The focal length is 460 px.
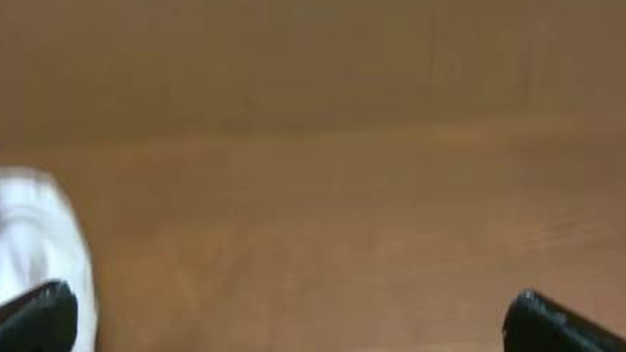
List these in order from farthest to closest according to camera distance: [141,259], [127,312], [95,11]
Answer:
[95,11] > [141,259] > [127,312]

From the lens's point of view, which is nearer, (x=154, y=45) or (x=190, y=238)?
(x=190, y=238)

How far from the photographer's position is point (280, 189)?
51.2cm

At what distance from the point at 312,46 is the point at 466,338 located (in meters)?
0.397

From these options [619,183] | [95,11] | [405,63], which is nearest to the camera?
[619,183]

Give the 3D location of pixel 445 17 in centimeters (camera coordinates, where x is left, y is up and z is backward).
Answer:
(-17.1, 20.6, -58.4)

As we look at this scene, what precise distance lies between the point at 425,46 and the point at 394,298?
1.198 feet

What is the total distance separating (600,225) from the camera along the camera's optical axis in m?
0.445

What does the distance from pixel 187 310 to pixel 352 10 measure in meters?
0.407

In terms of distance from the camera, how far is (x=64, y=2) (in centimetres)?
53.3

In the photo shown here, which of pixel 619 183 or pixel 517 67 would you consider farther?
pixel 517 67

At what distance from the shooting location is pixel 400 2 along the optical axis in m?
0.568

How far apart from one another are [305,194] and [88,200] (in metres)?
0.243

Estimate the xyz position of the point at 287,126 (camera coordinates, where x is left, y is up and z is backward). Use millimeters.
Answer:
(37, 71, -646)

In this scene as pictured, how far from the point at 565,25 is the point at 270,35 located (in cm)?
39.3

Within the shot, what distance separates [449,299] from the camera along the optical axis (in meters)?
0.369

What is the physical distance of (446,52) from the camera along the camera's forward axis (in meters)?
0.608

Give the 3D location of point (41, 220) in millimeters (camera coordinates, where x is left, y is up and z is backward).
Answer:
(231, -37, -377)

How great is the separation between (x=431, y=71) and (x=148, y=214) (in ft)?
1.340

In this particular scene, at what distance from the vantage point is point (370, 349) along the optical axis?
32.9 centimetres

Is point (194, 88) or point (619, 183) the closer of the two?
point (619, 183)

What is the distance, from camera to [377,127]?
64.5 cm

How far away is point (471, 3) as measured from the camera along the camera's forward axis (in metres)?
0.577
